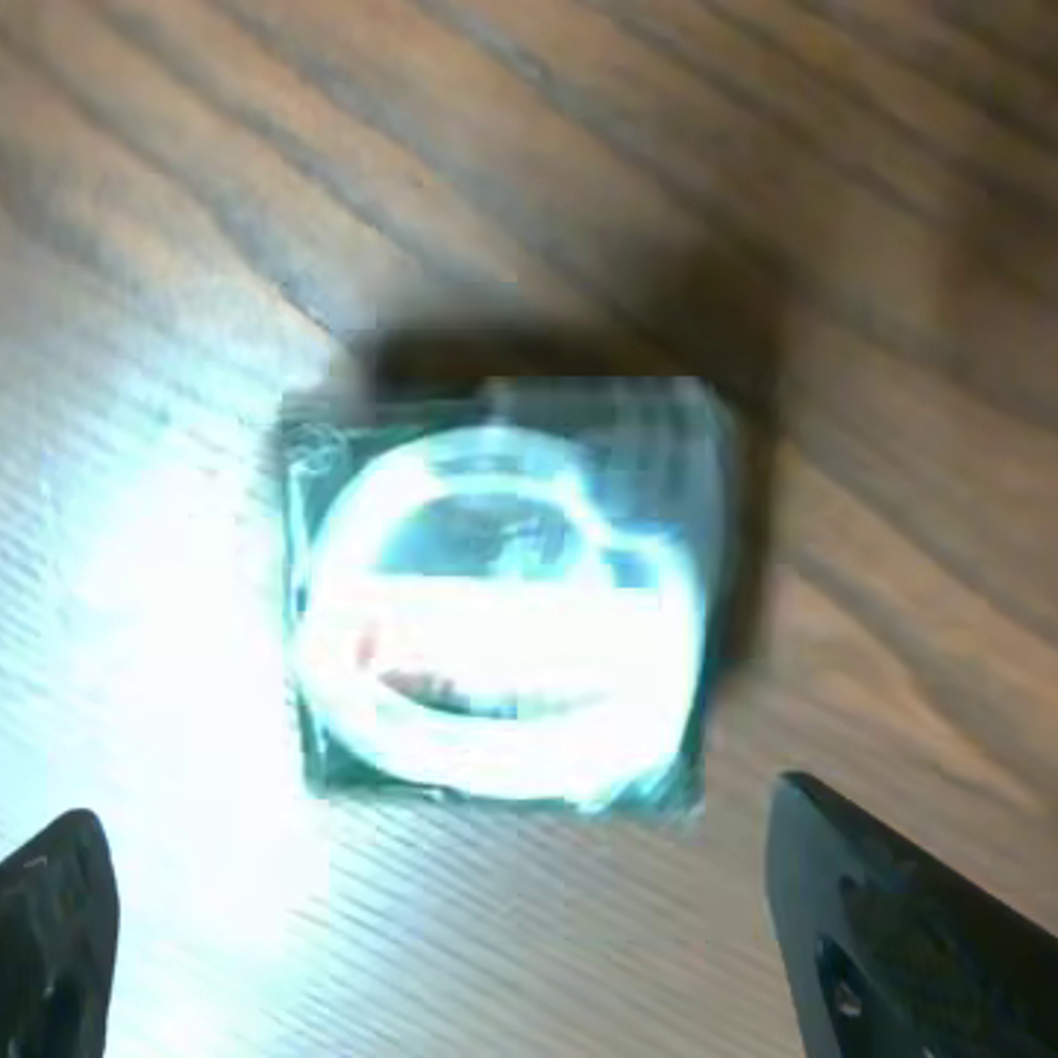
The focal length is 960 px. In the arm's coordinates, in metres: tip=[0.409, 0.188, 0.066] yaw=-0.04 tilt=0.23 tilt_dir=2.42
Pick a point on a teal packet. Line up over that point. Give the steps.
Teal packet: at (512, 518)
Going straight down, the gripper lands at: (473, 669)
Error right in the picture ≈ 0.004 m
Error up in the picture ≈ 0.023 m
Picture right, in the arm's axes = (cos(yaw), sin(yaw)) = (cos(-0.04), sin(-0.04)) = (0.999, -0.040)
Picture up, in the arm's axes = (-sin(yaw), cos(yaw)) = (0.040, 0.999)
Move = error right × picture right + error up × picture up = 0.004 × (0.999, -0.040) + 0.023 × (0.040, 0.999) = (0.005, 0.023) m
Goal = tip + move = (0.409, 0.188) + (0.005, 0.023) = (0.414, 0.211) m
Distance to move = √(0.005² + 0.023²) = 0.024 m
Lined up before moving (within 0.02 m)? 0.024 ≥ 0.02, so no
